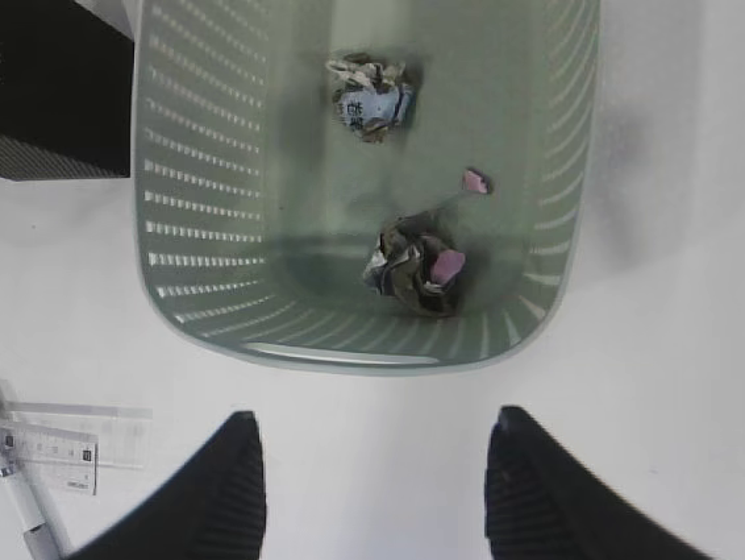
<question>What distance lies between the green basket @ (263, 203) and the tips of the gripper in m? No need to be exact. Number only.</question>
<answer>0.21</answer>
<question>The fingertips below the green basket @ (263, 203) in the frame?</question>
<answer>yes</answer>
